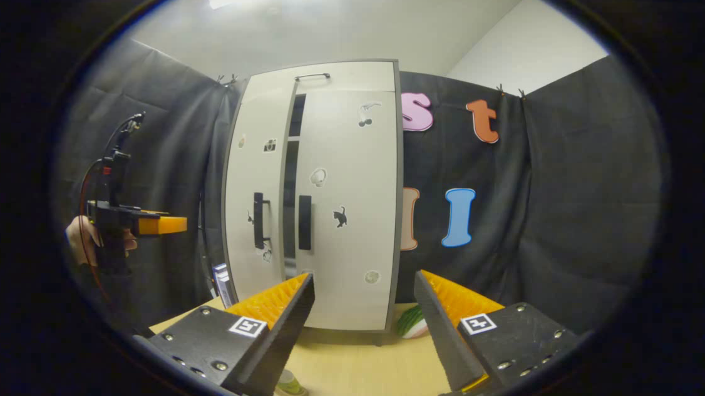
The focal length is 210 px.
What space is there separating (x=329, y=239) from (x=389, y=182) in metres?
0.212

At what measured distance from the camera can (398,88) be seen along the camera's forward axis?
47.6 centimetres

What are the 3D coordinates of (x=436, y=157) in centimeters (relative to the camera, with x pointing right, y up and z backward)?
(36.4, 19.9, -79.7)

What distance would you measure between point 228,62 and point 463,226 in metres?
2.752

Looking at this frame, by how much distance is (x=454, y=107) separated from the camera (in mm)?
772

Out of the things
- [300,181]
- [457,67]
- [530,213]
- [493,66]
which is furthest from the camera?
[457,67]

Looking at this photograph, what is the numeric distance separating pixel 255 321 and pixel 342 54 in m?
2.310

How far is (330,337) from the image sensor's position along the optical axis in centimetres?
60.3

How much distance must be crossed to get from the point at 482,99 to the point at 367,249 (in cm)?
99.6

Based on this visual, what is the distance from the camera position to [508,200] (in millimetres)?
754

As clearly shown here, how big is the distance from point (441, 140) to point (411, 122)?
159 mm

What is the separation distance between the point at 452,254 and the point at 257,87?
3.730 feet

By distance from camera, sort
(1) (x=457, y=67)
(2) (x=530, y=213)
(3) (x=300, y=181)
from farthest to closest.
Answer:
1. (1) (x=457, y=67)
2. (2) (x=530, y=213)
3. (3) (x=300, y=181)

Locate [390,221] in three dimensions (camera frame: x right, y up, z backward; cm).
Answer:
(9.1, -6.5, -47.1)

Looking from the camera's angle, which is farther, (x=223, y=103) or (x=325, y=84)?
(x=223, y=103)

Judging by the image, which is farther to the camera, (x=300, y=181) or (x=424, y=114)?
(x=424, y=114)

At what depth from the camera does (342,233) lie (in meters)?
0.471

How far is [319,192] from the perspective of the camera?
470 mm

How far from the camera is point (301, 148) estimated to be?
0.472 meters

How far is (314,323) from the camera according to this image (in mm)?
494

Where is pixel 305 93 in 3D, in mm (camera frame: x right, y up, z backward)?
(-143, 350, -510)

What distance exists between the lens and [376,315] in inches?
19.10

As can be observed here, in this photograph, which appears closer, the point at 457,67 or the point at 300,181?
the point at 300,181
